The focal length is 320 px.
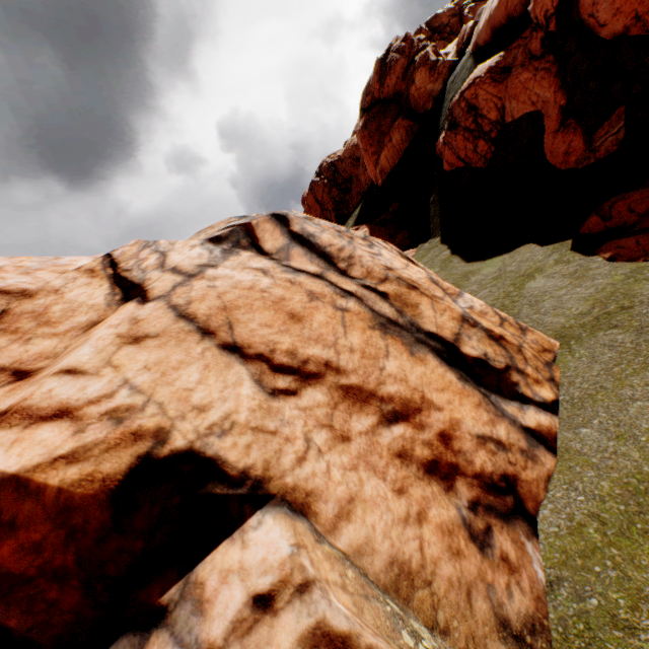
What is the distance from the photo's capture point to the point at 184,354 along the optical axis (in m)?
4.25

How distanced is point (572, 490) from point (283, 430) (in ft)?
15.8

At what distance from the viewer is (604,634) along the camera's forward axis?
3.75 metres

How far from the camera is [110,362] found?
398cm

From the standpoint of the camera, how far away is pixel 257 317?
5250mm

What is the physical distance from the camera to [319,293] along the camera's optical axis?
20.3ft

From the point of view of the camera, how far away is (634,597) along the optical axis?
3850 millimetres

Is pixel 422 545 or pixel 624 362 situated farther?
pixel 624 362

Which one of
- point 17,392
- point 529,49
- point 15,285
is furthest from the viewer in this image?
point 529,49

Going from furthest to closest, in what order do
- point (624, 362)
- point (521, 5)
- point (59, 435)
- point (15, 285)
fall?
point (521, 5), point (624, 362), point (15, 285), point (59, 435)

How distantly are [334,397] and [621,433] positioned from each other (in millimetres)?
5064

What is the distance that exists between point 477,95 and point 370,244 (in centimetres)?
1497

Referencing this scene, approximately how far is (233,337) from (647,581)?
19.9 ft

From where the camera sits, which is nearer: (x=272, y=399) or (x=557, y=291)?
(x=272, y=399)

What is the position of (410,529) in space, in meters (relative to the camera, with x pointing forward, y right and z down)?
(3.97, 1.05, 2.51)

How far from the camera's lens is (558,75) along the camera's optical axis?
547 inches

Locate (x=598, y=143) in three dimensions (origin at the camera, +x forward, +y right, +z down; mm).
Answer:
(12633, 10679, -7047)

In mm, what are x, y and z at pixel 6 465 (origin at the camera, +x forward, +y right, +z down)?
(2951, -2891, 1287)

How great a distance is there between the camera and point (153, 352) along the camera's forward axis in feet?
13.7

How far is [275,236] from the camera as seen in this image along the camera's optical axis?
7.14 m

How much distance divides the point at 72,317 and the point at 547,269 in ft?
43.5

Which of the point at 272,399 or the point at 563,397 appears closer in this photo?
the point at 272,399

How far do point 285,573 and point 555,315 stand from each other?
30.9ft
